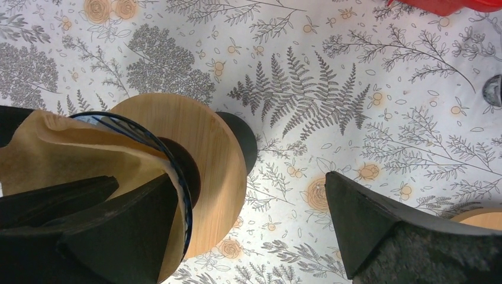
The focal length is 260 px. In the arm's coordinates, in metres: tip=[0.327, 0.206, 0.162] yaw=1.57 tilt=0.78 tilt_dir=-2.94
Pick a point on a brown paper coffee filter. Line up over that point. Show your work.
Brown paper coffee filter: pixel (60, 151)
Where the gripper would land: (279, 144)
Gap right in the image ≈ -0.087 m
Gap up in the image ≈ 0.019 m, ignoring height (the point only appears below the landing spot because of the viewpoint)
Image right, in the arm's axes = (cos(yaw), sin(yaw)) = (cos(1.57), sin(1.57)) = (0.001, 1.000)
Image up, in the arm's axes = (-sin(yaw), cos(yaw)) = (-1.000, 0.001)
Move = gap right × image right + gap up × image up = -0.087 × (0.001, 1.000) + 0.019 × (-1.000, 0.001) = (-0.019, -0.087) m
New position = tip + move = (0.327, 0.206) + (-0.019, -0.087) = (0.308, 0.119) m
Distance to move = √((-0.019)² + (-0.087)²) = 0.089 m
Already lined up (within 0.02 m)? 0.089 ≥ 0.02, so no
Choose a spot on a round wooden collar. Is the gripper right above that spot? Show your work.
Round wooden collar: pixel (171, 115)
Where the gripper would land: (279, 144)
Gap right in the image ≈ -0.057 m
Gap up in the image ≈ 0.036 m
Image right, in the arm's axes = (cos(yaw), sin(yaw)) = (cos(1.57), sin(1.57)) = (0.001, 1.000)
Image up, in the arm's axes = (-sin(yaw), cos(yaw)) = (-1.000, 0.001)
Move = gap right × image right + gap up × image up = -0.057 × (0.001, 1.000) + 0.036 × (-1.000, 0.001) = (-0.036, -0.057) m
New position = tip + move = (0.327, 0.206) + (-0.036, -0.057) = (0.291, 0.149) m
Distance to move = √((-0.036)² + (-0.057)²) = 0.067 m
Lined up (within 0.02 m)? 0.067 ≥ 0.02, so no
